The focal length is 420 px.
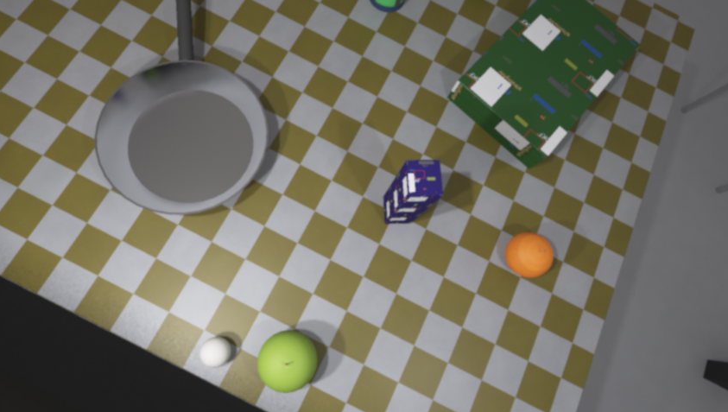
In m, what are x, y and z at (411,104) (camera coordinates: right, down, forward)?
(0.081, -0.173, 0.709)

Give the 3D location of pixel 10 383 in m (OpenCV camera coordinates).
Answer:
(-0.409, 0.206, 0.483)

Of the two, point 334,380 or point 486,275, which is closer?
point 334,380

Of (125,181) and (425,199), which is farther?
(125,181)

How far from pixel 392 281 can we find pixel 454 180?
0.20 meters

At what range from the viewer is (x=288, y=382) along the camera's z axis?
0.52 meters

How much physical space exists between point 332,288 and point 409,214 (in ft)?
0.53

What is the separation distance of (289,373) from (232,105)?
414mm

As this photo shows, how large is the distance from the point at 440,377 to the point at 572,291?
0.26m

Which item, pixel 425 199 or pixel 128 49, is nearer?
pixel 425 199

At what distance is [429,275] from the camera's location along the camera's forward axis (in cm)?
64.3

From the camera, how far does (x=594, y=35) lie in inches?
28.25

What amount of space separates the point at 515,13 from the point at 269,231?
0.60m

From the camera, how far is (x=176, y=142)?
2.103ft

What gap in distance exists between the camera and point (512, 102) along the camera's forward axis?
0.67 meters

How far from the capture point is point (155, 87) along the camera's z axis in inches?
25.23

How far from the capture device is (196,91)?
0.66 meters

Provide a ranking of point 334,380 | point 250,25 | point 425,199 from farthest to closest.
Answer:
point 250,25
point 334,380
point 425,199

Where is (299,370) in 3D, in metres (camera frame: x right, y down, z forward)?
(-0.082, 0.208, 0.525)

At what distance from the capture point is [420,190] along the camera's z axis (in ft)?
1.61

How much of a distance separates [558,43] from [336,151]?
1.374 feet

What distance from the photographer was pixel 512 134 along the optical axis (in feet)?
2.19

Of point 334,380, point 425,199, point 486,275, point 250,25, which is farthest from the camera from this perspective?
point 250,25
